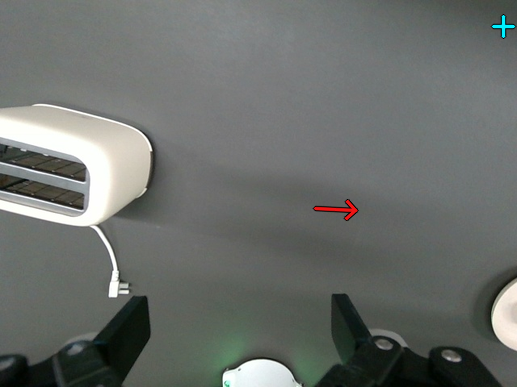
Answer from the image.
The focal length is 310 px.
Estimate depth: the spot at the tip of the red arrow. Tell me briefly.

I'd say 57.8 cm.

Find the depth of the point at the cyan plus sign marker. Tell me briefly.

That's 47.3 cm.

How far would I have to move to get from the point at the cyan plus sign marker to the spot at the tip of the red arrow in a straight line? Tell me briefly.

My estimate is 35.8 cm.

